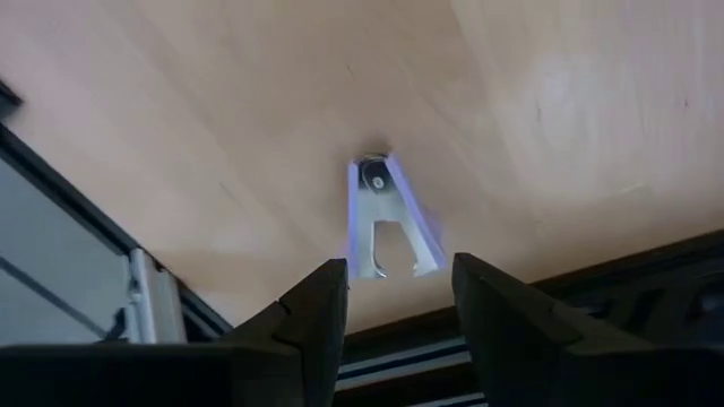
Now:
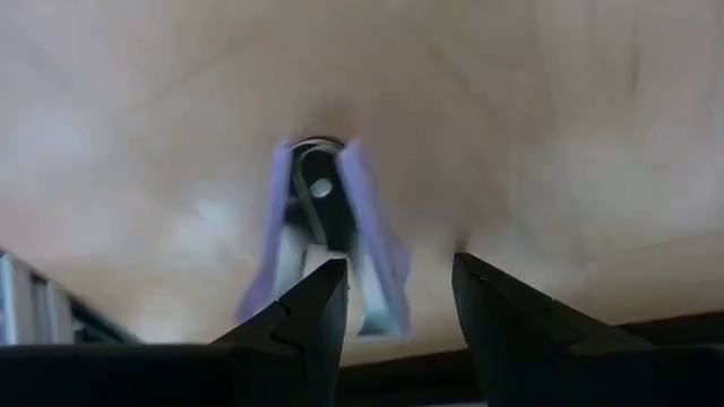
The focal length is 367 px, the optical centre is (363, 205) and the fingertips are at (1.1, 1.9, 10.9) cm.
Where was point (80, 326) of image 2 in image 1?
[184, 309]
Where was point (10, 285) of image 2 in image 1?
[145, 276]
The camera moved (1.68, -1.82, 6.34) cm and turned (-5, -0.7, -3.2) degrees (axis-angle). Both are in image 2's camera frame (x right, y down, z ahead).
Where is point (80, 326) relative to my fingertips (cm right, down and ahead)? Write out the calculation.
Match in image 1: (184, 309)
Lens distortion: small
With the camera's turn undone = (184, 309) rotated by (5, 0.7, 3.2) degrees = (188, 265)
Disparity in x = 188 - 80 = 108 px
Pixels from centre = 188 - 363 = -175 px
Depth = (focal length * move right - pixels from centre * move ahead) / disparity = (367 * 1.68 - (-175) * 6.34) / 108 = (616.56 - (-1109.5)) / 108 = 1726.06 / 108 = 16.0 cm
Right of the camera ≈ -12.5 cm
Down from the camera ≈ 5.3 cm
Offset = (right, down, depth) - fingertips = (-12.5, 5.3, 16.0) - (1.1, 1.9, 10.9) = (-13.6, 3.4, 5.1) cm
Between the fingers? no
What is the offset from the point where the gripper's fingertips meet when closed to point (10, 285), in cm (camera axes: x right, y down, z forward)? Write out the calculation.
Match in image 1: (145, 276)
Lens distortion: small
With the camera's turn undone = (145, 276) rotated by (5, 0.7, 3.2) degrees = (151, 231)
Disparity in x = 151 - 10 = 141 px
Pixels from centre = 151 - 363 = -212 px
Depth = (focal length * move right - pixels from centre * move ahead) / disparity = (367 * 1.68 - (-212) * 6.34) / 141 = (616.56 - (-1344.08)) / 141 = 1960.64 / 141 = 13.9 cm
Right of the camera = (x - centre x) * depth / focal length = (10 - 363) * 13.9 / 367 = -13.4 cm
Down from the camera = (y - centre y) * depth / focal length = (285 - 205) * 13.9 / 367 = 3.0 cm
Offset = (right, down, depth) - fingertips = (-13.4, 3.0, 13.9) - (1.1, 1.9, 10.9) = (-14.5, 1.1, 3.0) cm
Between the fingers? no
